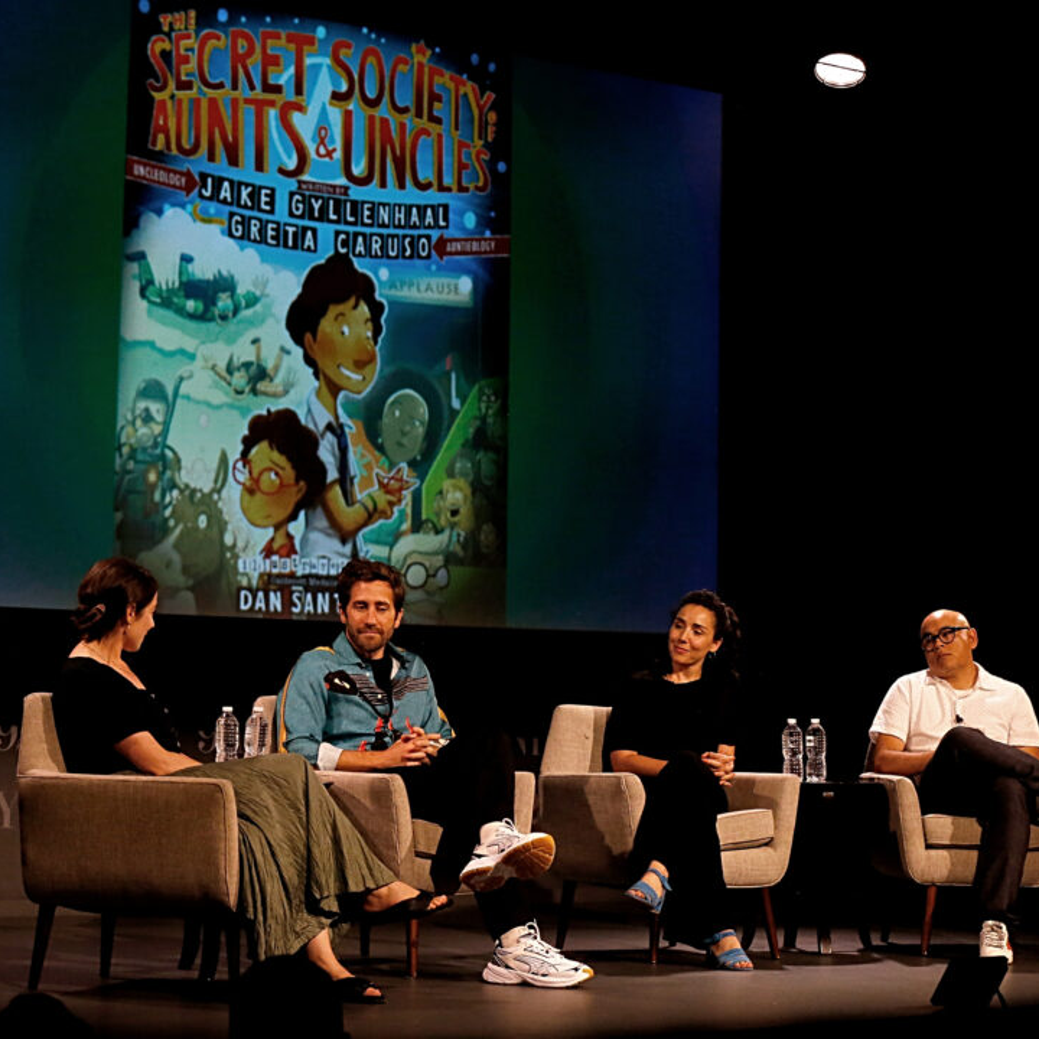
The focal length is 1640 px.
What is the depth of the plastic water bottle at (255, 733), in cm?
497.3
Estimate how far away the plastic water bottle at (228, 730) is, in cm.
509.4
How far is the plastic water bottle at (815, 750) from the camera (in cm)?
573.0
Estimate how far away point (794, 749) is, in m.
5.734
